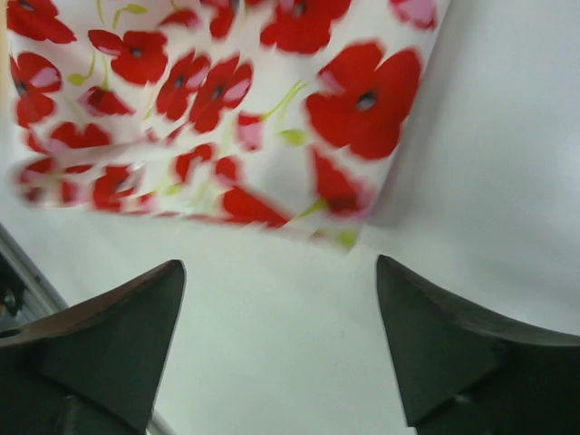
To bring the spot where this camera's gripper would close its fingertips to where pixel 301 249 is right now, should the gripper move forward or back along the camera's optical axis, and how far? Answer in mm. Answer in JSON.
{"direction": "forward", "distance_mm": 126}

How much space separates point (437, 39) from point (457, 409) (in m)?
0.204

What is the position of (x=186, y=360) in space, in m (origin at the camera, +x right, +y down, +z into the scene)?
(-0.107, 0.142, 0.361)

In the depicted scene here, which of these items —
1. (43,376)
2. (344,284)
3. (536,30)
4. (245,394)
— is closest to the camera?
(43,376)

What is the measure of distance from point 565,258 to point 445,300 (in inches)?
5.54

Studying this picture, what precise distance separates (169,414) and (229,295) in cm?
17.7

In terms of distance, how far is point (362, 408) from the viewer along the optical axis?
10.30 inches

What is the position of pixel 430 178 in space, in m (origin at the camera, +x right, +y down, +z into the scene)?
(0.086, -0.025, 0.220)

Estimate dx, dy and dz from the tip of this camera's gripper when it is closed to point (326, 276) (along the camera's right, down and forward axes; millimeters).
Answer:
(31, 23, 117)

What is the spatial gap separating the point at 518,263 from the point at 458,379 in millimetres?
155

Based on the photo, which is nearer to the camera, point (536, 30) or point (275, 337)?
point (536, 30)

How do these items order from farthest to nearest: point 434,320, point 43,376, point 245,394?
1. point 245,394
2. point 434,320
3. point 43,376

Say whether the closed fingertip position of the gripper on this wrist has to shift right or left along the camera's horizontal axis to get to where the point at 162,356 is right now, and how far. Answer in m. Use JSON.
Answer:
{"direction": "left", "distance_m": 0.039}

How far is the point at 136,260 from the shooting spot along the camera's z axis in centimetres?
38.7

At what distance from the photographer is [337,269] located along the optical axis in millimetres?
261

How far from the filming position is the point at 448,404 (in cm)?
8.2

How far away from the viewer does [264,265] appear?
0.295 m

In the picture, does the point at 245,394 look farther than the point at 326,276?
Yes

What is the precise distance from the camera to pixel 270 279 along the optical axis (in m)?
0.294

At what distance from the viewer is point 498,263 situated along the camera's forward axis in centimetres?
20.6

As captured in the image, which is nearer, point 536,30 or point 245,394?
point 536,30

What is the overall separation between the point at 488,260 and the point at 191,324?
0.883ft

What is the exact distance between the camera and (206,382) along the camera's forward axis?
34.9cm

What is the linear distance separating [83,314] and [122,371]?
0.066ft

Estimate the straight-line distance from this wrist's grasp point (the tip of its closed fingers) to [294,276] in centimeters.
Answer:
13.4

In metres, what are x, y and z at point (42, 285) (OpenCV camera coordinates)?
(-0.363, 0.094, 0.515)

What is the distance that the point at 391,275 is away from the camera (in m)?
0.126
